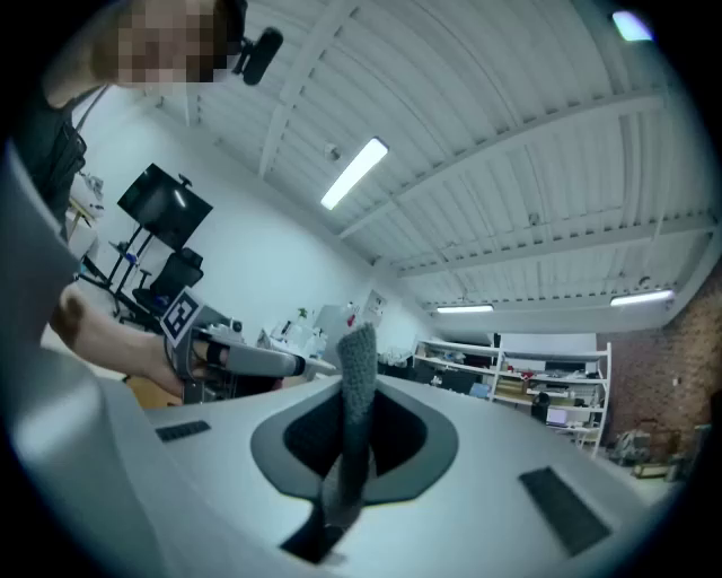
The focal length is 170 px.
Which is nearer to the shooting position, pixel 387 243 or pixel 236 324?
pixel 236 324

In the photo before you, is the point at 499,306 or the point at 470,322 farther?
the point at 470,322

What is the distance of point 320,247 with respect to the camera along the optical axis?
2898 millimetres

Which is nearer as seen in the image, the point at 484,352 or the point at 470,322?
the point at 484,352

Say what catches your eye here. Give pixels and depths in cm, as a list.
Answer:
- grey cloth (355, 371): 8.3 cm

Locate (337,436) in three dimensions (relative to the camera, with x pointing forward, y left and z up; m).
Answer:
(0.080, 0.013, -0.087)

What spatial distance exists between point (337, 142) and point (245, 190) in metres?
1.69

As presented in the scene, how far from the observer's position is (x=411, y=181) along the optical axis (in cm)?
177.8

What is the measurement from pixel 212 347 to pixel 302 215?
3.05 meters

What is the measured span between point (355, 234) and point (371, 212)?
0.77 metres

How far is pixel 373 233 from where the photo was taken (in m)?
2.85

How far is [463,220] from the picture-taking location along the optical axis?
1920 millimetres

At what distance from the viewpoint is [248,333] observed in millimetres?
2097

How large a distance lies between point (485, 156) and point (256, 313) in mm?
3200

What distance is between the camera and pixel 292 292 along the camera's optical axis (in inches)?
99.55

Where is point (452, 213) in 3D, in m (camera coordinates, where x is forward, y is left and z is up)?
(1.909, -1.182, 0.931)

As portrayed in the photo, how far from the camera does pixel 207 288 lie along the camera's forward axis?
6.049ft

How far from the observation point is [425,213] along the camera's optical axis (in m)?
2.09
